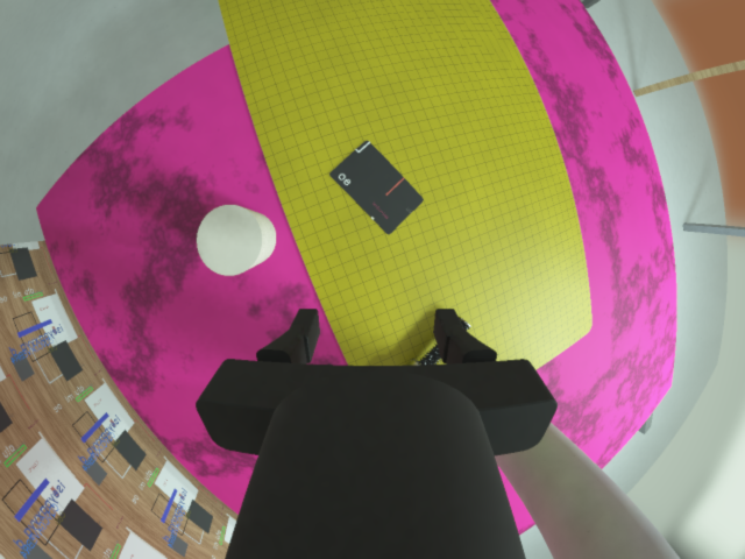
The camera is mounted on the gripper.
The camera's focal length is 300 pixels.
**How far ahead, along the approach direction, is the card at (376, 186) from the gripper fingers in mm? Reply in plain English.**
About 161mm, forward only.

**how much distance between gripper fingers and the cylinder at (234, 239)
Use mm. Reply in plain English.**
The cylinder at (234, 239) is 124mm away.

**Is the gripper's aim off the surface at (323, 342) by no more than 50mm? Return a boolean.**
false

**Check whether the surface at (157, 191) sits less than 650mm away from the jaw tips. Return a boolean.**
true

